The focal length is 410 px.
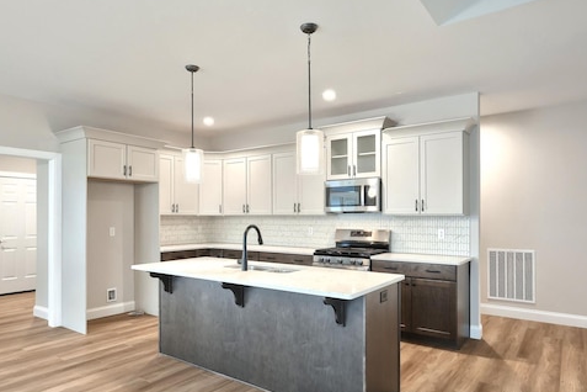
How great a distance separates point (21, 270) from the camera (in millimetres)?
7008

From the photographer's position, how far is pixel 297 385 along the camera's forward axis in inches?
113

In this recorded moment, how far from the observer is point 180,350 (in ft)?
12.1

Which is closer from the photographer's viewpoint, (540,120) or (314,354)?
(314,354)

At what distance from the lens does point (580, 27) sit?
301 centimetres

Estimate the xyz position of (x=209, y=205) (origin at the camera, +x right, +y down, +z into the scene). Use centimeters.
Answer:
(-127, 15, 620)

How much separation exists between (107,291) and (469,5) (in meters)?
5.11

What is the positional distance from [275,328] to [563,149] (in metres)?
4.19

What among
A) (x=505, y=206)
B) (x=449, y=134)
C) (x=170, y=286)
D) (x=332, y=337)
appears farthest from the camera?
(x=505, y=206)

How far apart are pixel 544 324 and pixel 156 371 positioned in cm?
445

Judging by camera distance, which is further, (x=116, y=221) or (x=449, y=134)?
(x=116, y=221)

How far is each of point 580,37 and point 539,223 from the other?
8.65 ft

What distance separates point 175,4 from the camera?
2646 mm

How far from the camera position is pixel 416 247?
489cm

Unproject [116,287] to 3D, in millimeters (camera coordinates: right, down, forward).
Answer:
(-2411, 1250, 5460)

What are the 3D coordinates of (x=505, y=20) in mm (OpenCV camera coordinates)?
(1418, -1170, 2871)

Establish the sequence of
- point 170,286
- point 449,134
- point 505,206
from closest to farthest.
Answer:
point 170,286 → point 449,134 → point 505,206

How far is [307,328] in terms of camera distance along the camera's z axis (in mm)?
2851

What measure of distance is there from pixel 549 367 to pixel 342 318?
2.24 m

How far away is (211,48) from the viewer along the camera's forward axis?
335cm

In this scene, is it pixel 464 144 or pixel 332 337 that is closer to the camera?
pixel 332 337

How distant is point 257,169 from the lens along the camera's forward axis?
5.99 m

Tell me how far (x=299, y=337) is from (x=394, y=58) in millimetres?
2405
